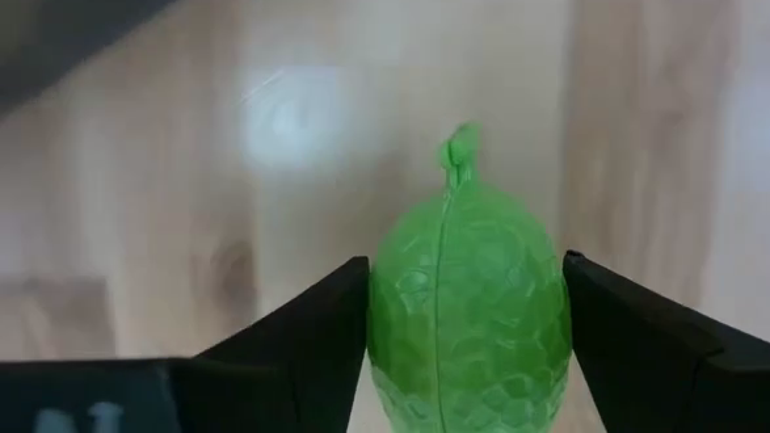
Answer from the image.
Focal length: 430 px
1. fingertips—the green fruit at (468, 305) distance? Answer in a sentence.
It's 32mm.
